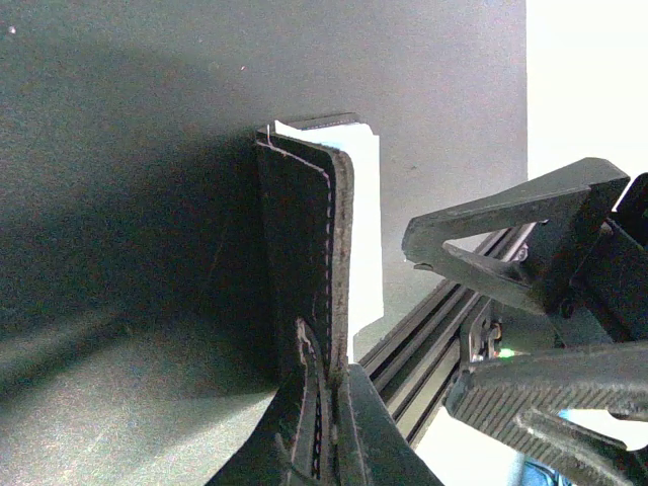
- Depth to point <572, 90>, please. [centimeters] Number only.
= 57.2
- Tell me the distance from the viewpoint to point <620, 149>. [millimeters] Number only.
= 561
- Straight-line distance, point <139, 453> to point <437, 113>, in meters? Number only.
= 0.268
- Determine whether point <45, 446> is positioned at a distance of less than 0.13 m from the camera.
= Yes.
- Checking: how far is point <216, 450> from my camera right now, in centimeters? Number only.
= 13.7
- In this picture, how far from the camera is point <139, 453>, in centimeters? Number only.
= 11.4
